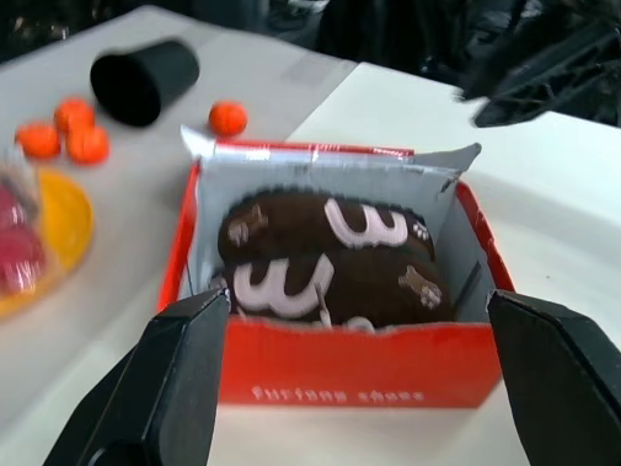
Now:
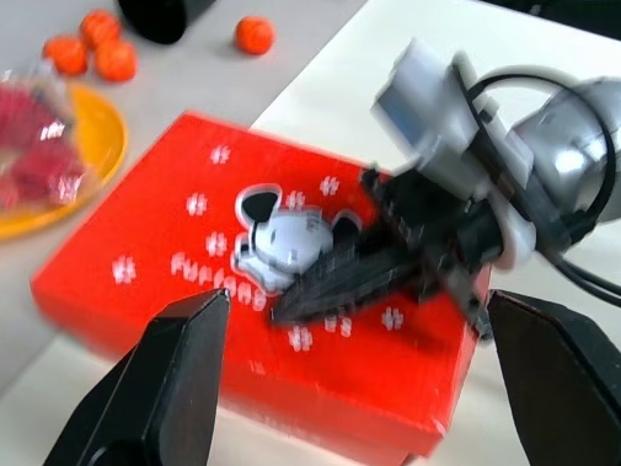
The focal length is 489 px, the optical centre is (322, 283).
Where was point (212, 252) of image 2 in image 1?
hidden
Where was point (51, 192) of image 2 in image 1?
[8, 280]
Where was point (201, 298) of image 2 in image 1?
on the gripper
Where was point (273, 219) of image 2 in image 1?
moved
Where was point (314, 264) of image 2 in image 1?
moved
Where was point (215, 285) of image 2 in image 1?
hidden
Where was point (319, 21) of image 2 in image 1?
[292, 103]
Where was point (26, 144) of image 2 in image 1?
out of view
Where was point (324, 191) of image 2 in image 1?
moved
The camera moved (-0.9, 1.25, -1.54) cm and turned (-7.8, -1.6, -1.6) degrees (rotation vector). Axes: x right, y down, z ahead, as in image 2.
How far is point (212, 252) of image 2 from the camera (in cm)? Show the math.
Match in image 1: hidden, so can't triangulate
Depth by eye ≈ 27.2 cm
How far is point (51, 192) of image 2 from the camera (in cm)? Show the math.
Match in image 1: (8, 280)
Lens distortion: small
Corrected for the turn = (8, 280) rotated by (7.8, 1.6, 1.6) degrees = (25, 205)
Shift in x = 25 - 51 = -26 px
Pixels from centre = 25 - 322 = -297 px
Depth = (focal length * move right - pixels from centre * move ahead) / shift = (489 * (-0.9) - (-297) * (-1.54)) / (-26) = (-440.1 - 457.38) / (-26) = -897.48 / (-26) = 34.5 cm
